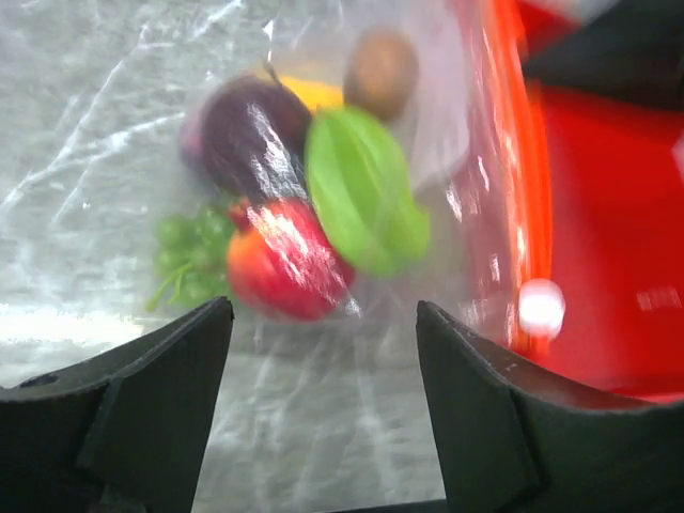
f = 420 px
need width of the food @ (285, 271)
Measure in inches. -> The real width of the food @ (285, 271) is roughly 2.5 in.
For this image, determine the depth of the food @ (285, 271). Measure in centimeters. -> The depth of the food @ (285, 271) is 21.7 cm.
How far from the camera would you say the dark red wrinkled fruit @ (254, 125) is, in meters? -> Measured from the camera, the dark red wrinkled fruit @ (254, 125) is 0.226 m away.
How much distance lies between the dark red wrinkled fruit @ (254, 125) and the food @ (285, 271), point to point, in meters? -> The distance of the dark red wrinkled fruit @ (254, 125) from the food @ (285, 271) is about 0.081 m.
